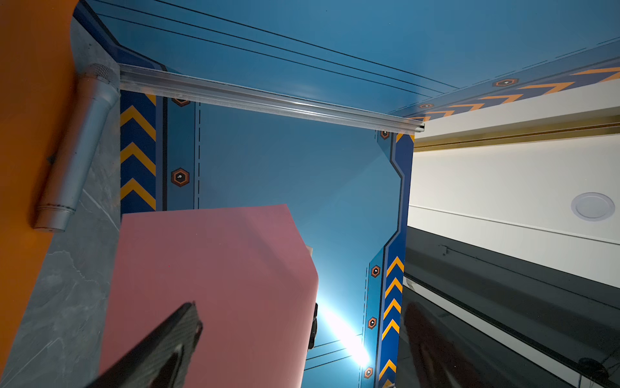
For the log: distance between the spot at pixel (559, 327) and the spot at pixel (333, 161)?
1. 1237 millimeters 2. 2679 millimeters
2. 2679 millimeters
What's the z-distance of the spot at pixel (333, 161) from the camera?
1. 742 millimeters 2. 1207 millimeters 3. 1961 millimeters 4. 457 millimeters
1. 742 millimeters
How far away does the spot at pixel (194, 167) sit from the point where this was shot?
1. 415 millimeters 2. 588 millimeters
2. 588 millimeters
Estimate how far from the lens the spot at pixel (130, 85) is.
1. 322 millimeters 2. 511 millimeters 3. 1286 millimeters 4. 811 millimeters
2. 511 millimeters
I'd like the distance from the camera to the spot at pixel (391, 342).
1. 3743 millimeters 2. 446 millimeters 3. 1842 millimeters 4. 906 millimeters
4. 906 millimeters
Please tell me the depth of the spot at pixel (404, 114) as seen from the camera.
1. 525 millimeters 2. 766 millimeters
2. 766 millimeters
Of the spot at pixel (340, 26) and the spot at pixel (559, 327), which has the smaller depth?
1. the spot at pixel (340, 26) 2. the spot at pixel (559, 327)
1. the spot at pixel (340, 26)
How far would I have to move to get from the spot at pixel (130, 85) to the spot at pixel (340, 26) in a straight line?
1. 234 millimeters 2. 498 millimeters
2. 498 millimeters
